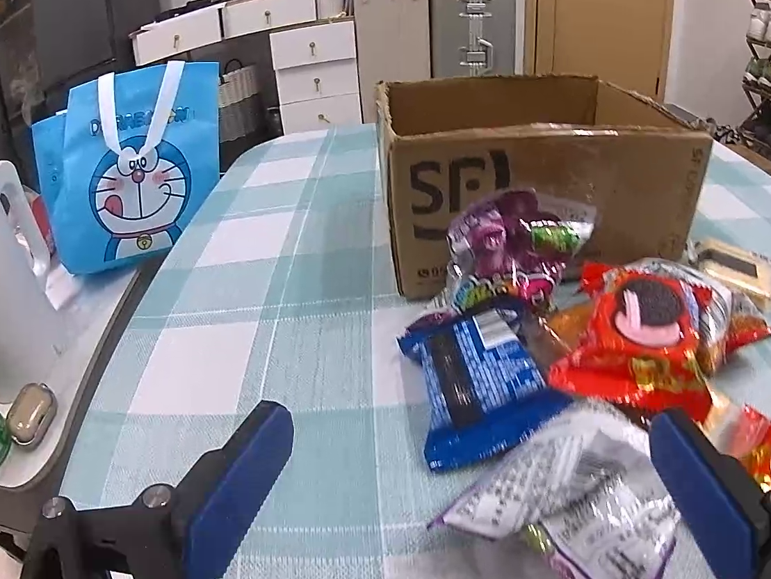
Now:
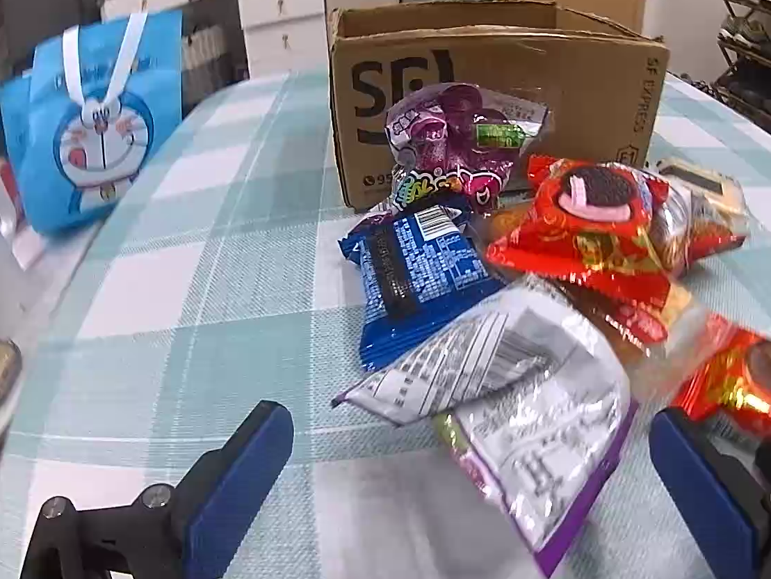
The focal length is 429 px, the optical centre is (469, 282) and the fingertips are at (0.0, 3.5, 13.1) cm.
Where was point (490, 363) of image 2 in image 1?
[571, 480]
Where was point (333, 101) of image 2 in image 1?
[390, 197]
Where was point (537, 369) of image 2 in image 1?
[606, 478]
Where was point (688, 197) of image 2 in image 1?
[728, 296]
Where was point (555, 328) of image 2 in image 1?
[622, 444]
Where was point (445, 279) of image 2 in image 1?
[507, 389]
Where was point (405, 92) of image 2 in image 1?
[462, 193]
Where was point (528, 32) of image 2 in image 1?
[581, 130]
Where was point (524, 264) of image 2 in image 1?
[584, 386]
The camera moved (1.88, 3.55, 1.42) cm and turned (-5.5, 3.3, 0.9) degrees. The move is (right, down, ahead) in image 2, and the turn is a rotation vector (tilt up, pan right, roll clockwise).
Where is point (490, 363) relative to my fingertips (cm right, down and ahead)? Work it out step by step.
In image 1: (571, 480)
Lens distortion: too large to triangulate
Estimated depth ≈ 14.0 cm
Right of the camera = (x - centre x) * depth / focal length = (490 - 469) * 14.0 / 429 = 0.7 cm
Down from the camera = (y - centre y) * depth / focal length = (363 - 282) * 14.0 / 429 = 2.6 cm
Offset = (right, down, depth) - fingertips = (0.7, 2.6, 14.0) - (0.0, 3.5, 13.1) = (0.7, -0.9, 0.9) cm
Would closing now pinch that exact spot? maybe
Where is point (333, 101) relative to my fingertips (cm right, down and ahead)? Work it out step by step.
In image 1: (390, 197)
Lens distortion: too large to triangulate
Estimated depth ≈ 24.1 cm
Right of the camera ≈ -8.5 cm
Down from the camera ≈ -11.3 cm
Offset = (right, down, depth) - fingertips = (-8.5, -11.3, 24.1) - (0.0, 3.5, 13.1) = (-8.5, -14.8, 11.0) cm
Would closing now pinch that exact spot? no
